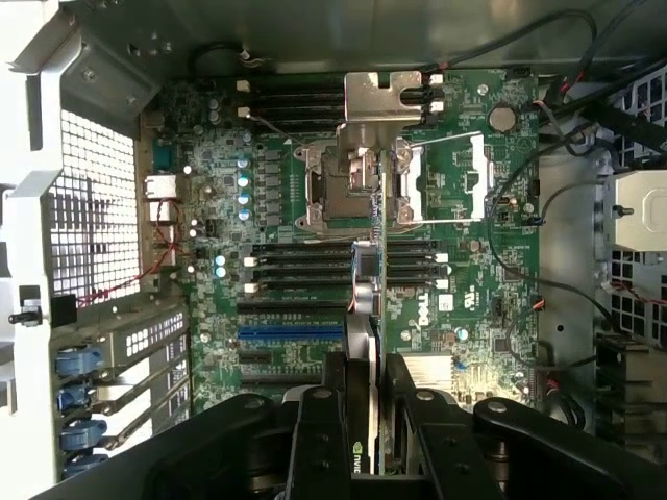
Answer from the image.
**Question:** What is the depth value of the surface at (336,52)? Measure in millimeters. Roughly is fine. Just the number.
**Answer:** 294

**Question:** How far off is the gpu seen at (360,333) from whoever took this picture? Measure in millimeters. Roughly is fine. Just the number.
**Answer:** 147

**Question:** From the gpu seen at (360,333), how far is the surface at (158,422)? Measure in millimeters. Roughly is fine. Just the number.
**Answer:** 210

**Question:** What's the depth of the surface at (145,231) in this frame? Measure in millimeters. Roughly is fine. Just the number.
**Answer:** 306

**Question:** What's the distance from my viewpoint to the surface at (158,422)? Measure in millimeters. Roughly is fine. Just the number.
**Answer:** 285

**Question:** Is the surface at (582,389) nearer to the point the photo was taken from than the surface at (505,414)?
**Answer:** nope

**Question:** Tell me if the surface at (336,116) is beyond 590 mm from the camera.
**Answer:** nope

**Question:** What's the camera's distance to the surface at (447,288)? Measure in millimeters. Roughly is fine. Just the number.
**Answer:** 326

